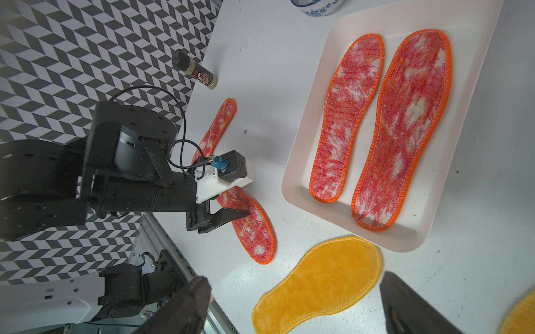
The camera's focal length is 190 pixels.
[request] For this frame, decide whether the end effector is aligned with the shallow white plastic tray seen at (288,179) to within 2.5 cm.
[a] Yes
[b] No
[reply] [b] No
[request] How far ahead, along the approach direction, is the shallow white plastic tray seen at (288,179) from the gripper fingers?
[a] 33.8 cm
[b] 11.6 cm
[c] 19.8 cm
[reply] [c] 19.8 cm
